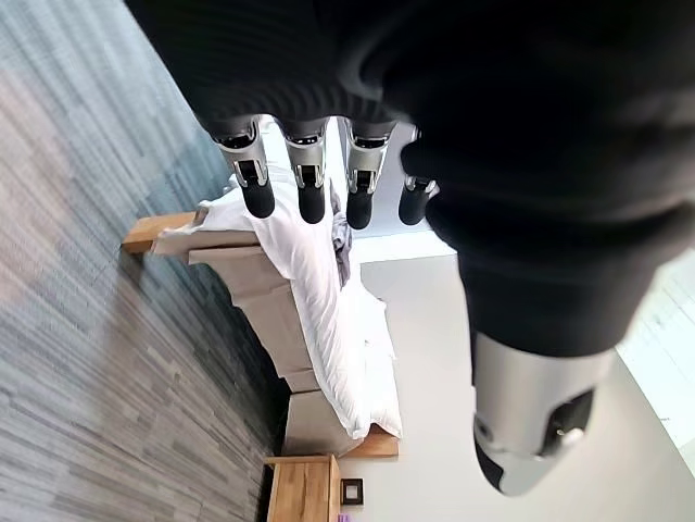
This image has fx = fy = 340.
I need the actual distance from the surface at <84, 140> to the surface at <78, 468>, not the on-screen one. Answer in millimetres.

Approximately 713 millimetres.

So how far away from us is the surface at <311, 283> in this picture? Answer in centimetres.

Approximately 99.6 centimetres.

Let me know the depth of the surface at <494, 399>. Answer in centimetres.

The surface at <494, 399> sits about 7.9 centimetres away.

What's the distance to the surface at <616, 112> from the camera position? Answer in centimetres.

Its depth is about 4.4 centimetres.

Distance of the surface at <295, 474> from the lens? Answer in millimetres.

It's roughly 1779 millimetres from the lens.

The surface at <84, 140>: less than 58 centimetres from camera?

no

